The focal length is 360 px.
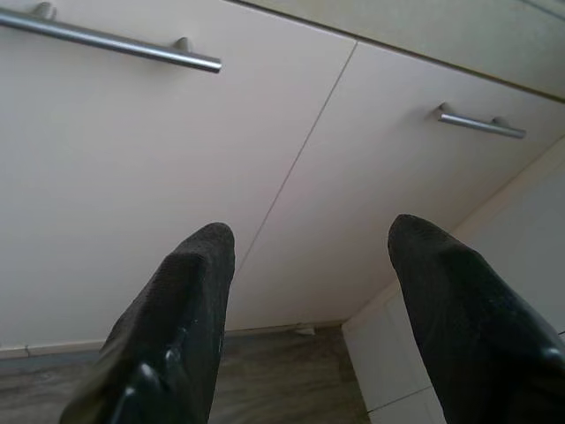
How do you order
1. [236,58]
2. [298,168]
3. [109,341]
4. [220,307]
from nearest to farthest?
[109,341]
[220,307]
[236,58]
[298,168]

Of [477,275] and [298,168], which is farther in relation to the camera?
[298,168]

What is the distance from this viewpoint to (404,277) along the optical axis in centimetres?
9.4

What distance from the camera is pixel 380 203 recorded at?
0.554 metres

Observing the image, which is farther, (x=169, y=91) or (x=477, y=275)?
(x=169, y=91)

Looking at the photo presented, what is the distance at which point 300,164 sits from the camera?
44.1 centimetres

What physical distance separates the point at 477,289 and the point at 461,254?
0.42 inches

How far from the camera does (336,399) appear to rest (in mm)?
858

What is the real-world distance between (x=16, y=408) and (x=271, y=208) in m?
0.602

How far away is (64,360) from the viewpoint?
2.337ft

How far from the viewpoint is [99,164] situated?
0.365 meters

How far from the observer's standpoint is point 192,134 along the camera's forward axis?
0.362 meters

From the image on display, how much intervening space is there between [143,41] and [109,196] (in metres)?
0.194

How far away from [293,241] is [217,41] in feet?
1.156

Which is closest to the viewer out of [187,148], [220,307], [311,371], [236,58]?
[220,307]

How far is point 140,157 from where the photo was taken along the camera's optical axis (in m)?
0.369

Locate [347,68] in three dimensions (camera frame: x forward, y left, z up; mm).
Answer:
(350, -63, 137)

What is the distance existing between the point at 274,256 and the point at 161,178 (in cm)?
26.5

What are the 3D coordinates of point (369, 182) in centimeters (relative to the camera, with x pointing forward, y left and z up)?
(50.4, -12.2, 3.7)

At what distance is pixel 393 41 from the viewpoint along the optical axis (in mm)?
337

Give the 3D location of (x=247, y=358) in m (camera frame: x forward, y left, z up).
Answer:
(0.853, 0.084, -0.357)

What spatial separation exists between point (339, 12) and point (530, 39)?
0.220 metres

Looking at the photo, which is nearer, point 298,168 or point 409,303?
point 409,303
